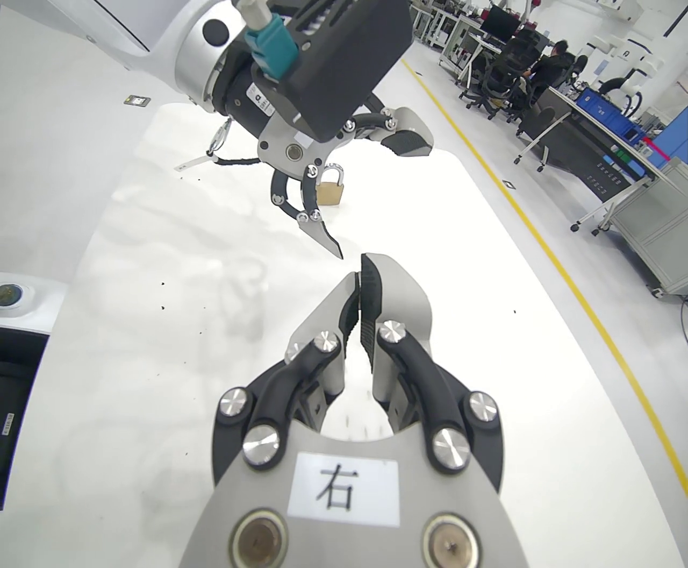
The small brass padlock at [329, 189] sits 35.7 cm from the camera.
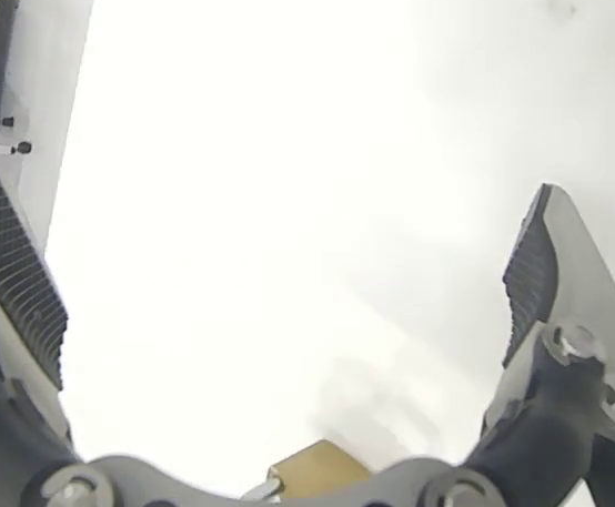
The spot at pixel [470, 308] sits 19.2 cm from the camera.
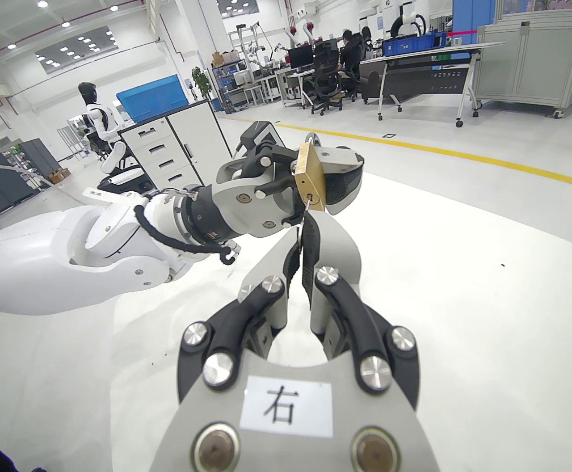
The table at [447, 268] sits 27.0 cm from the camera.
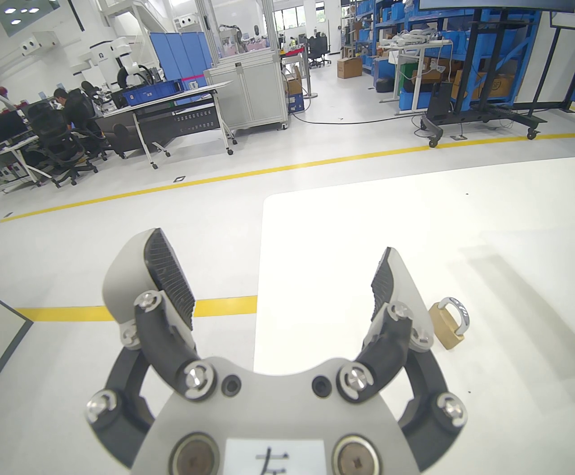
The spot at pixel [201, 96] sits 236.7 cm from the camera.
